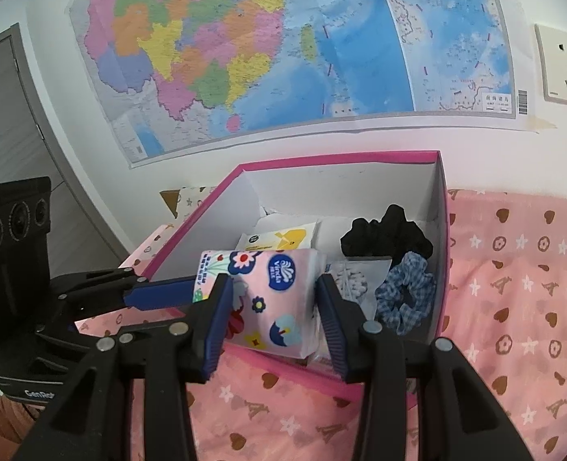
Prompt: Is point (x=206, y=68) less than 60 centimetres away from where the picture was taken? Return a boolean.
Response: true

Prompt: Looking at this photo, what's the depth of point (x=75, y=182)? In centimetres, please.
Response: It's roughly 102.7 centimetres from the lens.

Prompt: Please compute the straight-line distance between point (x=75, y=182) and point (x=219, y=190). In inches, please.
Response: Straight line: 50.5 inches.

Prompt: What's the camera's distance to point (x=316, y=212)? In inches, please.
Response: It's roughly 15.0 inches from the lens.

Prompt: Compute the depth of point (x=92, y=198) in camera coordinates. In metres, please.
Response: I'd say 1.126 metres.

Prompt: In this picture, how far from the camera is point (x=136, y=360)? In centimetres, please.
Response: Approximately 6.3 centimetres.

